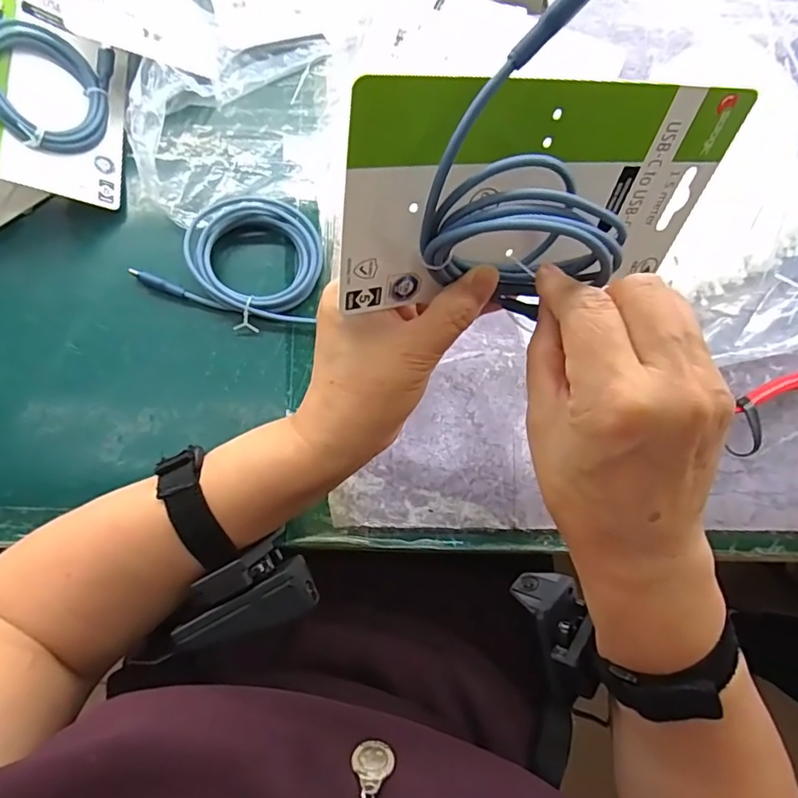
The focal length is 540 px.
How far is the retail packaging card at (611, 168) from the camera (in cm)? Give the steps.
Edges: (349, 109), (752, 107)
Actual size ≈ 17.7 cm
Apparent size = sqrt((752 - 349)^2 + (109 - 107)^2) = 403 px
Depth = focal length * actual size / apparent size = 540 * 17.7 / 403 = 23.7 cm
